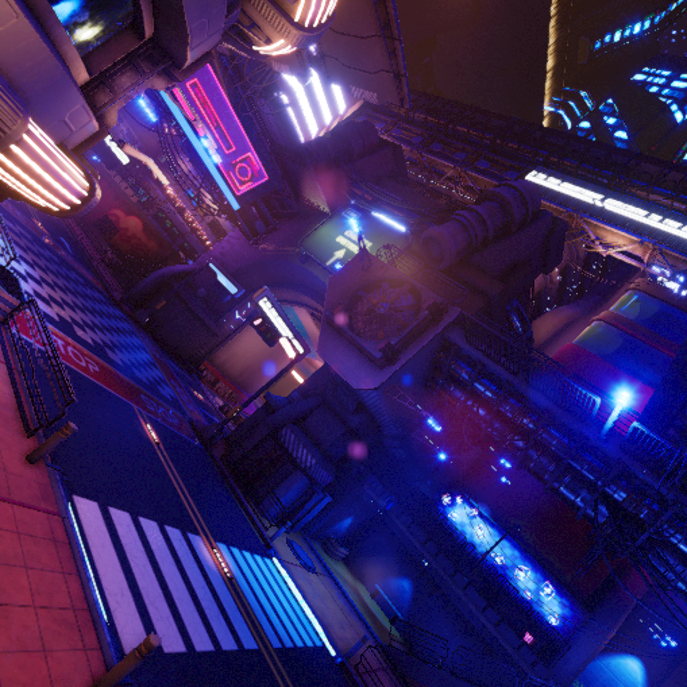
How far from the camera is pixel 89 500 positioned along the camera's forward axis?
975 cm

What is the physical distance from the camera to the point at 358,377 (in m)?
20.0

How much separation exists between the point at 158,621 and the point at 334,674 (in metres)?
8.07

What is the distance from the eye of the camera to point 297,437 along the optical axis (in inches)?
880

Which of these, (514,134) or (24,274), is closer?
(24,274)

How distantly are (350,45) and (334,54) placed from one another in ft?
3.49

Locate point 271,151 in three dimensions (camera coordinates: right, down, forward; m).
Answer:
(-5.06, -13.42, 31.78)

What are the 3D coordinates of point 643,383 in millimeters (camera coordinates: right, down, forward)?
(25127, 3510, 35781)

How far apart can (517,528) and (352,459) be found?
12146 mm

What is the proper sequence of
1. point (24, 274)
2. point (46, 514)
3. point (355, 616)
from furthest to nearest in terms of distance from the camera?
1. point (355, 616)
2. point (24, 274)
3. point (46, 514)

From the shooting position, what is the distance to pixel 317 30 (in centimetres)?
727

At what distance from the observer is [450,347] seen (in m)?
20.6

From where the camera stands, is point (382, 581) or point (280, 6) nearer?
point (280, 6)

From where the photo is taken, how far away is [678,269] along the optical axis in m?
41.0

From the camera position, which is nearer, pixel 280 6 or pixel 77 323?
pixel 280 6

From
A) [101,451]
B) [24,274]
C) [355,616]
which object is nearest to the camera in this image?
[101,451]

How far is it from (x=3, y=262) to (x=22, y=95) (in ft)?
52.7

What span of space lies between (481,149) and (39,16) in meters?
59.2

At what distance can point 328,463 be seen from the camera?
22.5 m

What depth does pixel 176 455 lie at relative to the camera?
17104 millimetres

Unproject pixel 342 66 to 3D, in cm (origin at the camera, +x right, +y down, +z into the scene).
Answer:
(-4, -842, 1396)

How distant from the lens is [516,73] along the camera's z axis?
273 feet

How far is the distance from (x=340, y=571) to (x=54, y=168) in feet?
82.1
